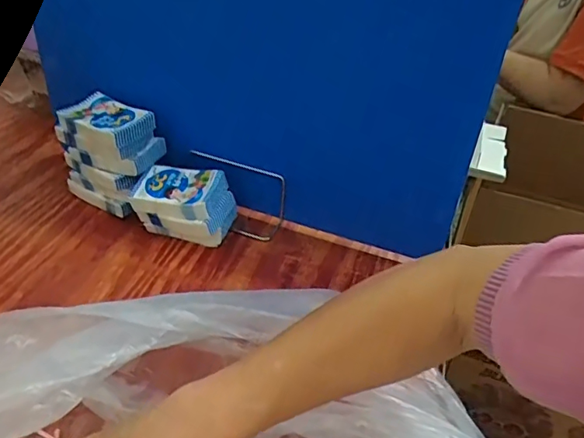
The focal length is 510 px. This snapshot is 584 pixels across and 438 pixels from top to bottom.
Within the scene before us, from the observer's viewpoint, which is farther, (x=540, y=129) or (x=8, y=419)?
(x=540, y=129)

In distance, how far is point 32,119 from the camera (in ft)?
2.919

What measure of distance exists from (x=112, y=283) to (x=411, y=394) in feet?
1.188

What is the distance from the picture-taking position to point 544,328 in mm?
278

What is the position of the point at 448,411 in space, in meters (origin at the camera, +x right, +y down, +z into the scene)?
(0.132, 0.162, 0.431)

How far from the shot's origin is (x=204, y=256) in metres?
0.649

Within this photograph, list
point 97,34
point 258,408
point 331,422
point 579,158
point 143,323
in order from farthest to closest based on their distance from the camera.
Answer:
1. point 579,158
2. point 97,34
3. point 331,422
4. point 143,323
5. point 258,408

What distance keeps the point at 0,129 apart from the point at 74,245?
14.34 inches

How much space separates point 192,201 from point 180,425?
34.2cm

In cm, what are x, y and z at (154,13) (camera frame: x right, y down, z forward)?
(-15.8, -23.7, 59.0)

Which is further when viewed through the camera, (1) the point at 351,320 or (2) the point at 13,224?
(2) the point at 13,224

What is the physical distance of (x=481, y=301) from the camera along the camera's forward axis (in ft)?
1.038

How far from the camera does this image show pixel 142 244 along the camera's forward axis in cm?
66.9

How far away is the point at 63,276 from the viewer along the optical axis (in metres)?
0.613

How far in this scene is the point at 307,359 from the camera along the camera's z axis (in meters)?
0.345

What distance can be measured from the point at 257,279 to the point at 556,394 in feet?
1.241

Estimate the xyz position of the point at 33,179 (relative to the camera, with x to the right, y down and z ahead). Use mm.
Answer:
(-383, -59, 756)

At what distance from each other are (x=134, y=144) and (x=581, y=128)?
783 millimetres

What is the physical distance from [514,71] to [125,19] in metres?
0.777

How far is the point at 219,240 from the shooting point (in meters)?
0.657

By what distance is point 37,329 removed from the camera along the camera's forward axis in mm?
386

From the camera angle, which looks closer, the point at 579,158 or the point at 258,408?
the point at 258,408

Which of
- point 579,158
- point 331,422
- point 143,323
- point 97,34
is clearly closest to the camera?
point 143,323
